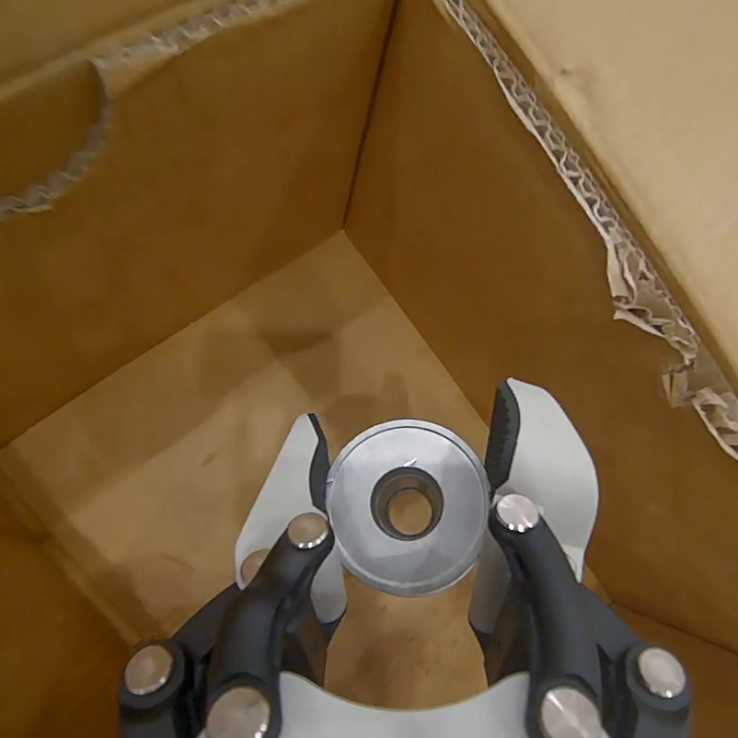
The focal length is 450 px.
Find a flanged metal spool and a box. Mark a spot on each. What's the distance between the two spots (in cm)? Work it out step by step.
Flanged metal spool: pixel (427, 477), depth ≈ 11.4 cm
Box: pixel (190, 183), depth ≈ 14.4 cm
Gap across the image ≈ 12.0 cm
Depth gap = 14.4 - 11.4 = 3.0 cm
Total distance = sqrt(gap across the image^2 + depth gap^2) = sqrt(12.0^2 + 3.0^2) = 12.4 cm
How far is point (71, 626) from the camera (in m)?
0.183
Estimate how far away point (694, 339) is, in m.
0.135
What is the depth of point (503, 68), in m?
0.128
